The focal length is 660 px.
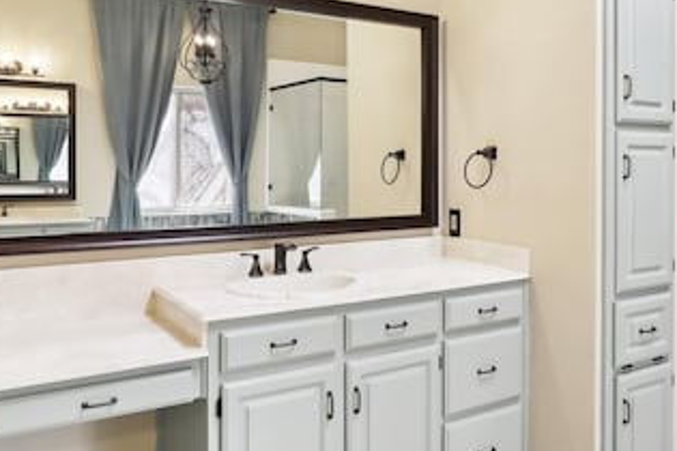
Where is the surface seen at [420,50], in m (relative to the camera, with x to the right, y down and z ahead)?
(0.38, -0.82, 3.02)

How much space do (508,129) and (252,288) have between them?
49.4 inches

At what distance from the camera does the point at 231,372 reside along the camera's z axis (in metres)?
2.06

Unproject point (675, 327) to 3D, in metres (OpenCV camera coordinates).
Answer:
(1.39, 0.41, 2.75)

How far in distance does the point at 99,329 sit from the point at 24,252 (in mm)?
374

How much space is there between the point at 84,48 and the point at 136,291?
0.88 meters

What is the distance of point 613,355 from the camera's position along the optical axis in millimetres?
2502

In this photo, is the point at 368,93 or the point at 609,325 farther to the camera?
the point at 368,93

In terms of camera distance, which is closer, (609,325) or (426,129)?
(609,325)

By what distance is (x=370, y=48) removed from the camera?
9.46 ft

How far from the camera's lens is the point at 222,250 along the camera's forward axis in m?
2.62

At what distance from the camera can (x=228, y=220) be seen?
261 centimetres

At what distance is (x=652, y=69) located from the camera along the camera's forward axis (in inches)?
98.4

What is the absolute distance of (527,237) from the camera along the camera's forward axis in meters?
2.71

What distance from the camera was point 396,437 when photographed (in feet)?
7.89

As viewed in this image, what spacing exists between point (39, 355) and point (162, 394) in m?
0.36

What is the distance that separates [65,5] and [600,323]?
7.30 feet

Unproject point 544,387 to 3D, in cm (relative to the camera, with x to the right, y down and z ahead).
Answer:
(83, 64, 269)

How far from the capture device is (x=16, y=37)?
2.18m

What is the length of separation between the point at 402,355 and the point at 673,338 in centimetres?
120
